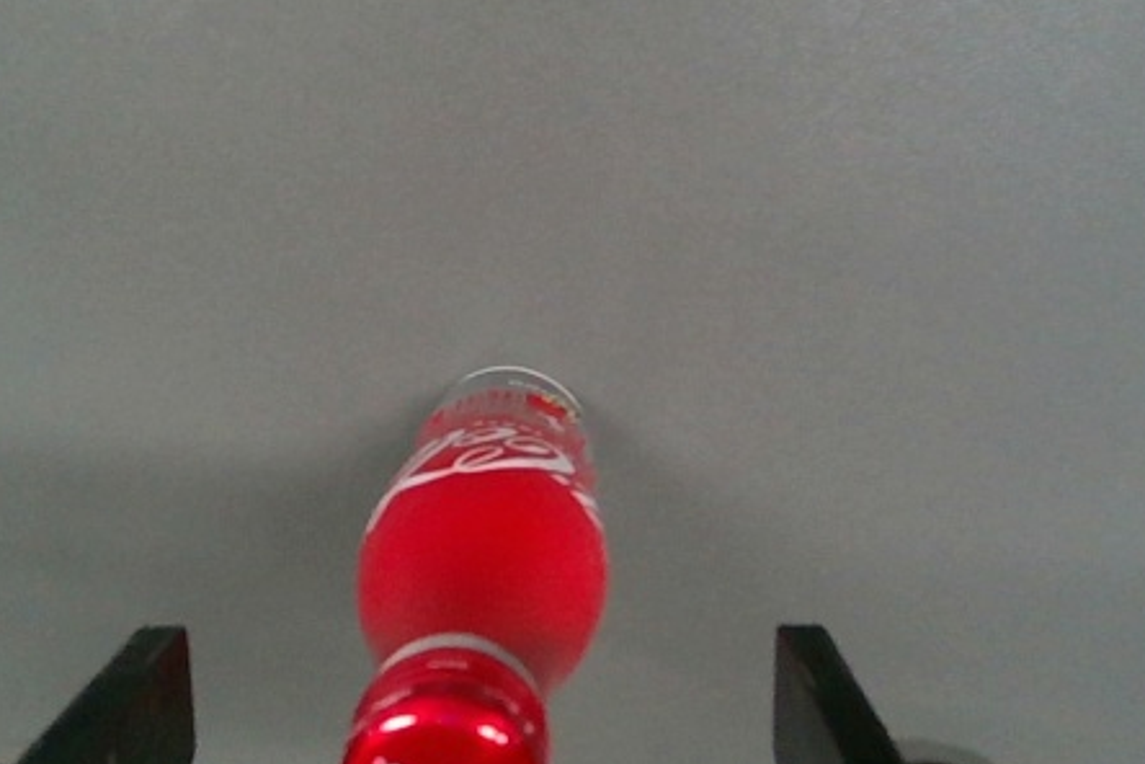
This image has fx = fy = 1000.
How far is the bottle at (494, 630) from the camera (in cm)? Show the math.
Physical span ~ 4.6 cm
Endpoints: (361, 618), (593, 640)
Apparent span = sqrt((593 - 361)**2 + (640 - 618)**2) = 233 px
Depth = focal length * physical span / apparent span = 1000 * 4.6 / 233 = 19.7 cm
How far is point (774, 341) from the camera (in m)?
0.313
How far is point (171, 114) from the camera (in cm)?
30.3
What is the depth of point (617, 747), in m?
0.326
